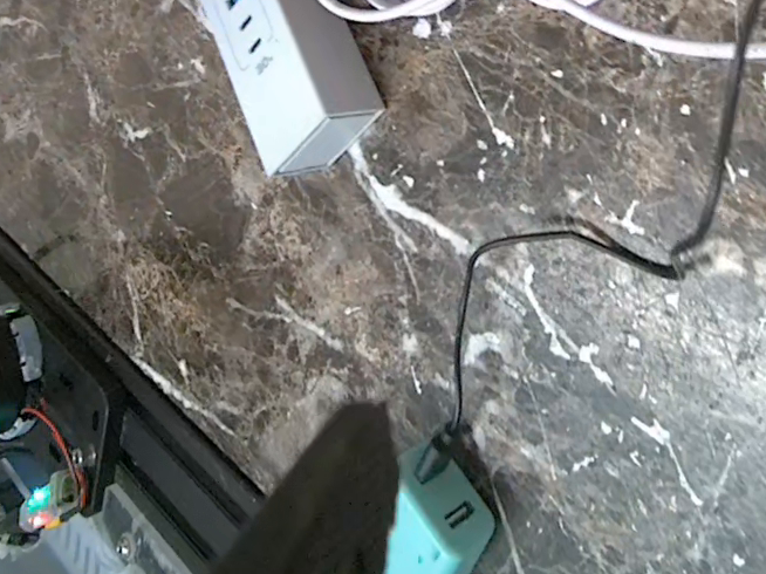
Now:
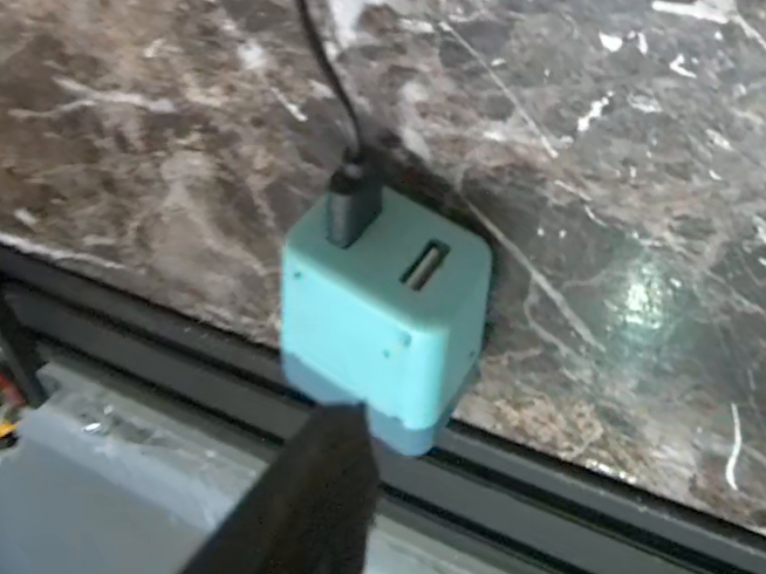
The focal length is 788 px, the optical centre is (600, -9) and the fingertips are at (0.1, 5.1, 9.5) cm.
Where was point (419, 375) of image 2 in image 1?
out of view
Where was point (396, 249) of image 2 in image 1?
[446, 497]
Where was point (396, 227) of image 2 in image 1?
[450, 483]
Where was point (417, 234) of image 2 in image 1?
[459, 493]
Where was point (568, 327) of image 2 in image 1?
out of view
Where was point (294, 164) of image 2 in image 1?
[398, 417]
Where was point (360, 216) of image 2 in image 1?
[436, 467]
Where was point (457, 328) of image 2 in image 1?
[462, 563]
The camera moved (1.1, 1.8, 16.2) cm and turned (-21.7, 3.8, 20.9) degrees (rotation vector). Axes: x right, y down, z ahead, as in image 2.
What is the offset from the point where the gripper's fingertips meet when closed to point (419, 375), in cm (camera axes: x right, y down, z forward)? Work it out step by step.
Same point in image 1: out of view, so can't triangulate
Depth: about 16.1 cm
Right of the camera: about -3.7 cm
Down from the camera: about 7.3 cm
From the fingertips = (right, down, depth) - fingertips = (-3.7, 7.3, 16.1) - (0.1, 5.1, 9.5) = (-3.8, 2.2, 6.6) cm
Between the fingers? no
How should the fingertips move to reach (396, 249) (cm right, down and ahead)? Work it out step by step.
Same point in image 1: (446, 497)
Lens distortion: small, but non-square pixels can throw off triangulation
Depth: about 16.7 cm
Right of the camera: about -4.3 cm
Down from the camera: about 5.1 cm
From the fingertips = (right, down, depth) - fingertips = (-4.3, 5.1, 16.7) - (0.1, 5.1, 9.5) = (-4.4, 0.0, 7.2) cm
Between the fingers? no
